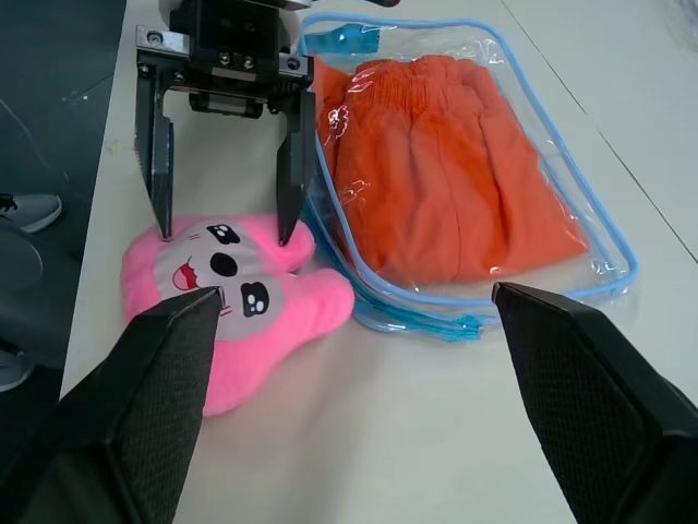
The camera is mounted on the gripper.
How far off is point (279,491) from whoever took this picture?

about 7.4 in

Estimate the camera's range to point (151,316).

about 3.0 in

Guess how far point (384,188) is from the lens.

about 10.0 in

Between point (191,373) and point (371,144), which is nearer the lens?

point (191,373)

